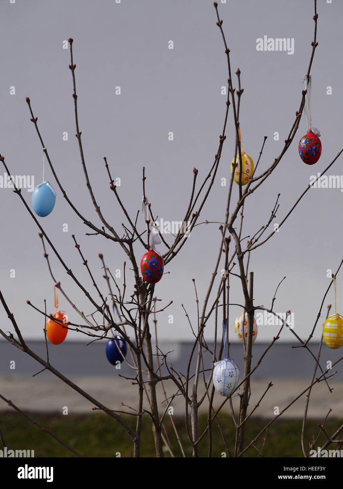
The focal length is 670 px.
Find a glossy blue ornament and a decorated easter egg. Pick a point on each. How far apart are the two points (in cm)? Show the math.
Glossy blue ornament: pixel (43, 199), depth: about 123.3 cm
Decorated easter egg: pixel (225, 376), depth: about 103.2 cm
Gap across the image: about 42.7 cm
Depth gap = 123.3 - 103.2 = 20.1 cm
Total distance = sqrt(gap across the image^2 + depth gap^2) = sqrt(42.7^2 + 20.1^2) = 47.2 cm
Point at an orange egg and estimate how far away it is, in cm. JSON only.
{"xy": [57, 328], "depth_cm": 135.2}
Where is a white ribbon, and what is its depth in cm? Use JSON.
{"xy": [309, 106], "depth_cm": 113.5}
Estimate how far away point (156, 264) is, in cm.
96.6
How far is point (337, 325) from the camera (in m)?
1.202
